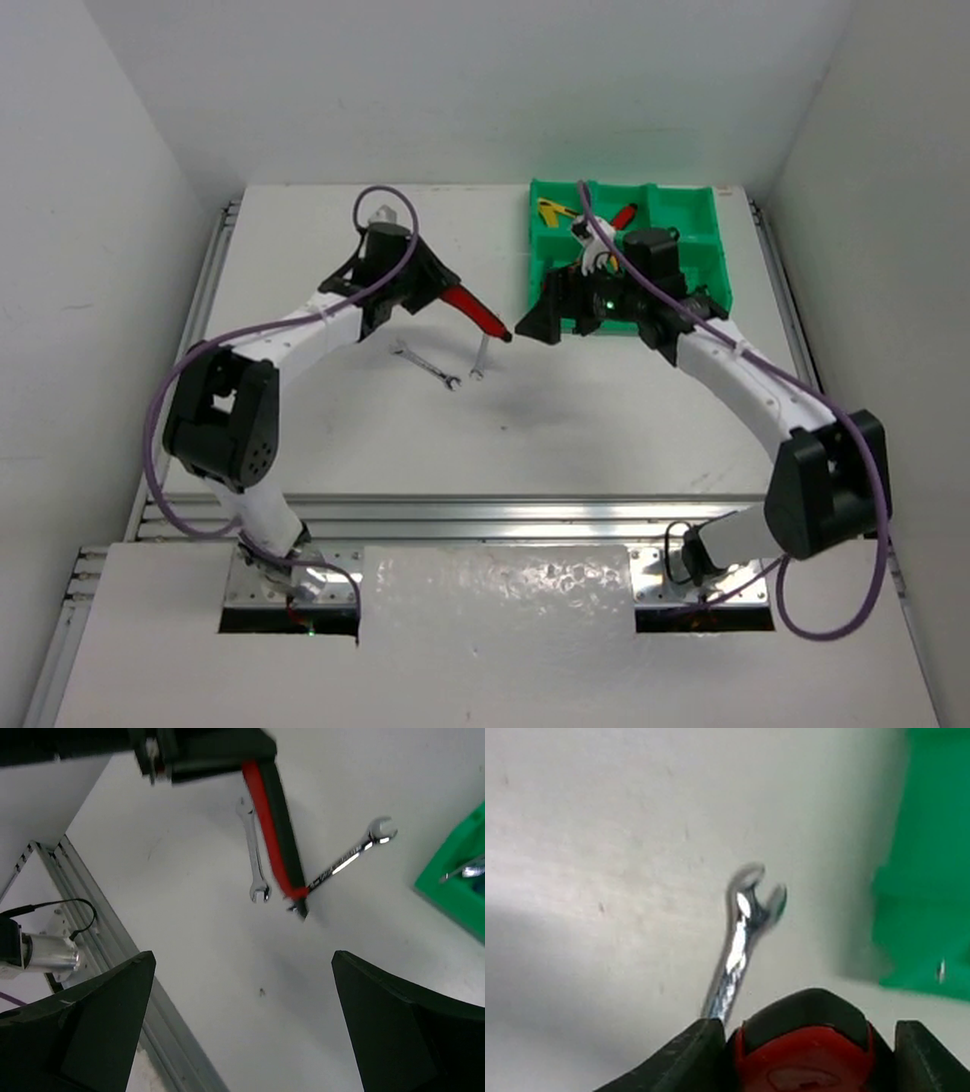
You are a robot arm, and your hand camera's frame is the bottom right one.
the point at (591, 747) depth value: 25.1 centimeters
true distance the point at (591, 747) to the point at (757, 1072): 16.4 centimeters
the point at (964, 940) depth (from camera): 27.7 centimeters
the point at (805, 1000) camera distance: 13.5 centimeters
the point at (504, 818) / the point at (869, 816) distance: 17.8 centimeters
